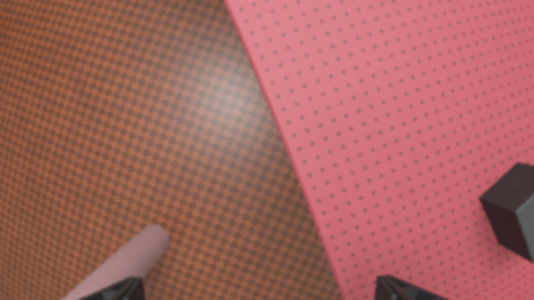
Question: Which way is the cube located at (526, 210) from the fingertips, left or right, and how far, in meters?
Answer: 0.168 m to the right

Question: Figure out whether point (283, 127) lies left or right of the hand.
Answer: right

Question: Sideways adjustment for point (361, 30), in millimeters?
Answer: 66 mm to the right

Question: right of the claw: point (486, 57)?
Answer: yes

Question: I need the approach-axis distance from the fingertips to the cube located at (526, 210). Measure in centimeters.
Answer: roughly 3.0 cm

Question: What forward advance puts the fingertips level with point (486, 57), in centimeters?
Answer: roughly 7.7 cm

